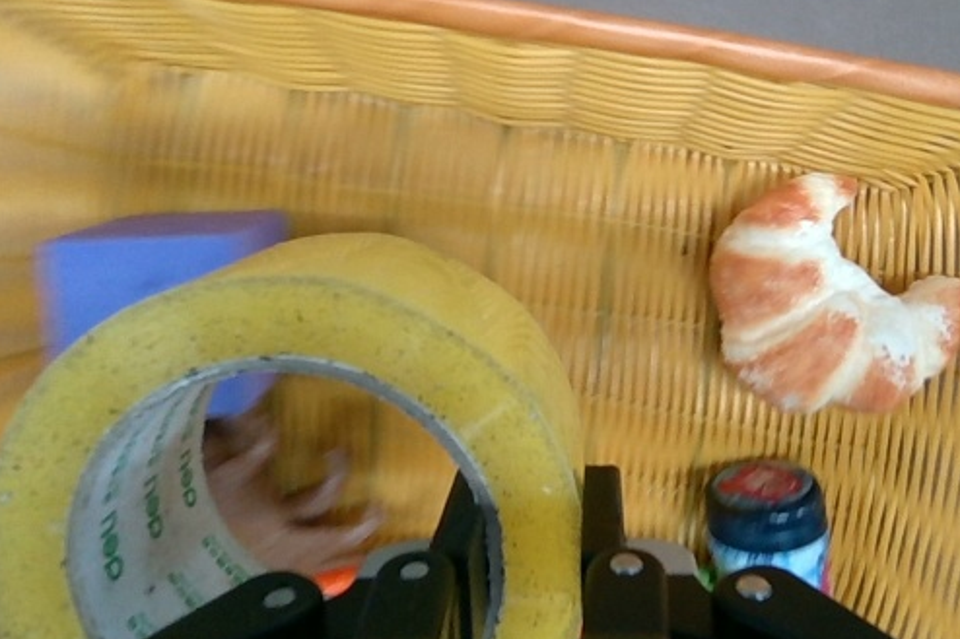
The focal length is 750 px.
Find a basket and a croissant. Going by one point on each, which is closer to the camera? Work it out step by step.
Basket: at (566, 150), depth ≈ 30.3 cm
Croissant: at (815, 338), depth ≈ 26.9 cm
Comparison: 26.9 < 30.3
Answer: croissant
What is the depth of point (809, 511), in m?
0.290
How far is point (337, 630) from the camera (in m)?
0.110
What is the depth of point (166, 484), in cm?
16.0
